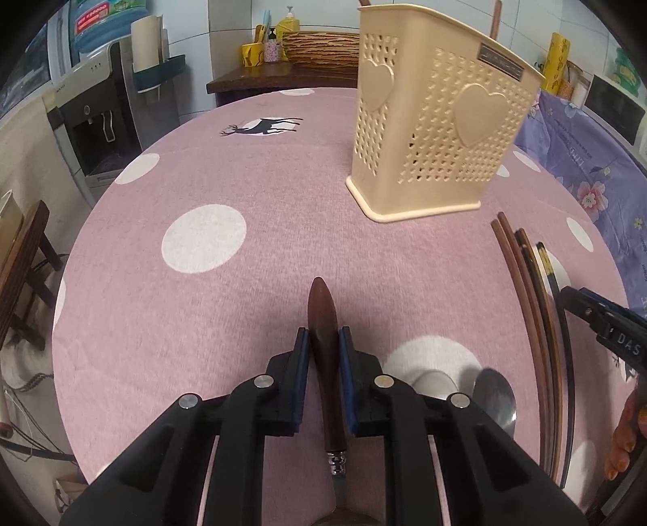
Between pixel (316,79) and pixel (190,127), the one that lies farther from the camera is pixel (316,79).
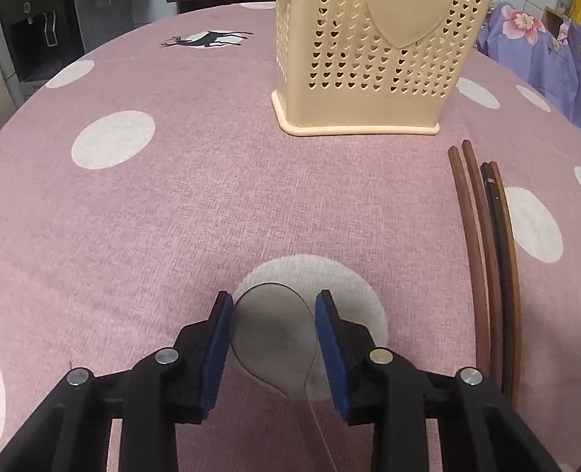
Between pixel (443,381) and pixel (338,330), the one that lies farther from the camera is pixel (338,330).
